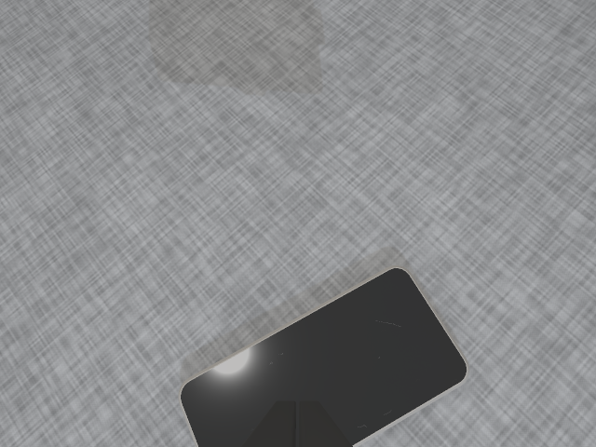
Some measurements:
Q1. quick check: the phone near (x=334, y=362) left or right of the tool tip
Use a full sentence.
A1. From the hand's current position, the phone near (x=334, y=362) is to the right.

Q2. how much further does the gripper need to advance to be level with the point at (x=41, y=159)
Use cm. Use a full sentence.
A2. The remaining forward travel before the fingers are even with the point at (x=41, y=159) is 17.7 cm.

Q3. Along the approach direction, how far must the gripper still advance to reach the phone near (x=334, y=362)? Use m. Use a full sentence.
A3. The forward offset of the phone near (x=334, y=362) from the gripper's fingertips along the gripper's pointing direction is 0.081 m.

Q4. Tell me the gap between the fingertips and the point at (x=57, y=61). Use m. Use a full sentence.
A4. The distance from the fingertips to the point at (x=57, y=61) is 0.314 m.

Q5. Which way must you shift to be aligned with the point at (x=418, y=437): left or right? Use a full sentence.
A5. With the gripper as reference, the point at (x=418, y=437) sits to the right.

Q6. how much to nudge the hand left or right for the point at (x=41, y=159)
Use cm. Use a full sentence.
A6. Laterally, the point at (x=41, y=159) lies away from the gripper tips by 18.0 cm left.

